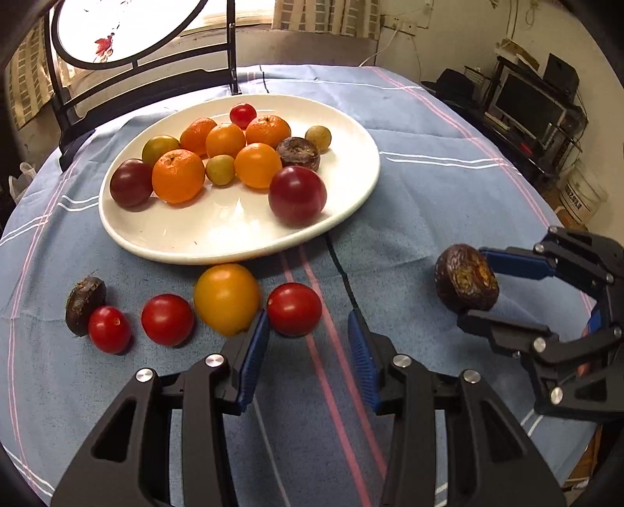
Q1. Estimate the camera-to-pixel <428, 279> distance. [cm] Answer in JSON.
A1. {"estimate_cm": 14.7}

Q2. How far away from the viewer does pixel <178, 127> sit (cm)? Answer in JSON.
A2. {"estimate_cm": 22.4}

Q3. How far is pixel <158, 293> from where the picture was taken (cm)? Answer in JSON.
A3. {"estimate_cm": 13.6}

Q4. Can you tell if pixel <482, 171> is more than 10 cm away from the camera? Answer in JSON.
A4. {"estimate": true}

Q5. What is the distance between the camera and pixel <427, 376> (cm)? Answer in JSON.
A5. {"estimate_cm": 6.6}

